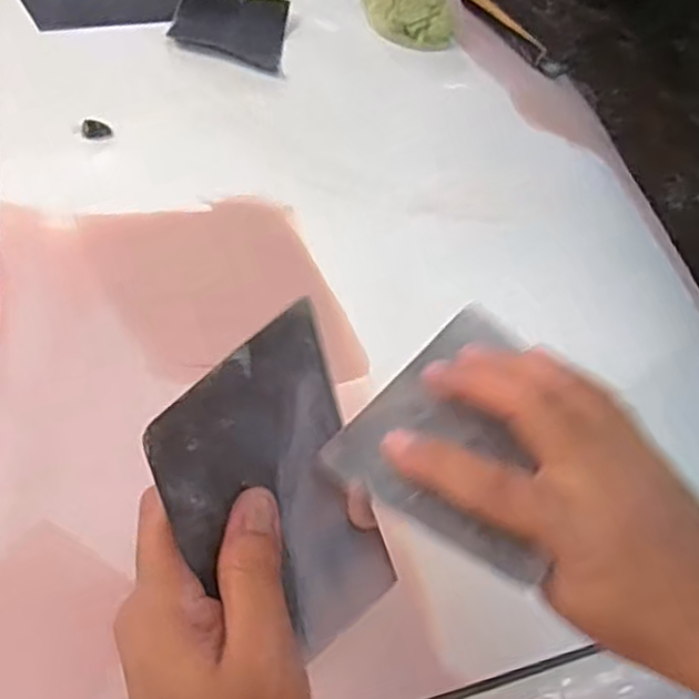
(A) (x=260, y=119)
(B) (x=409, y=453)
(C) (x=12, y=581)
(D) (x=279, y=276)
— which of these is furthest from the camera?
(A) (x=260, y=119)

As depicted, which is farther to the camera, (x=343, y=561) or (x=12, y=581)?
(x=12, y=581)

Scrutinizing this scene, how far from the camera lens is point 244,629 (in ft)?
0.82

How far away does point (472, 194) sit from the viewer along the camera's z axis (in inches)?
29.84

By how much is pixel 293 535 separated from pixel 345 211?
412 mm

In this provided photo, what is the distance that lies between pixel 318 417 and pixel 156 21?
591 millimetres

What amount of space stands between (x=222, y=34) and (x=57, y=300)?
39.7 cm

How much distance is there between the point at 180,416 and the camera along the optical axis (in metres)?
0.25

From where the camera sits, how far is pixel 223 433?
271mm

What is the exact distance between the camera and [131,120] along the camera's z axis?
0.64m

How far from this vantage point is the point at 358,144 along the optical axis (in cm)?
71.8

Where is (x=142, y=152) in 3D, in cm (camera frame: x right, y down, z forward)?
(-17.7, -16.9, 62.0)

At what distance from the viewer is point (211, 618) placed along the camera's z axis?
0.829ft

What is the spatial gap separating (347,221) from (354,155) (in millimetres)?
84

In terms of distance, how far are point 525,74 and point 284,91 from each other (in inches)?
15.18

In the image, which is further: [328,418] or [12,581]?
[12,581]

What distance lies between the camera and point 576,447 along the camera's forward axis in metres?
0.32

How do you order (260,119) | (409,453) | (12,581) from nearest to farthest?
(409,453)
(12,581)
(260,119)

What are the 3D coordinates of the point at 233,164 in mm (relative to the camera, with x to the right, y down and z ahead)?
(-103, -163, 647)

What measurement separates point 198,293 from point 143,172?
0.464 ft

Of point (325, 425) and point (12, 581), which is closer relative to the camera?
point (325, 425)

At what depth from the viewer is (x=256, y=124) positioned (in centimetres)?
68.8

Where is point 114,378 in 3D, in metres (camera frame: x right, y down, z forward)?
(-0.158, 0.020, 0.488)
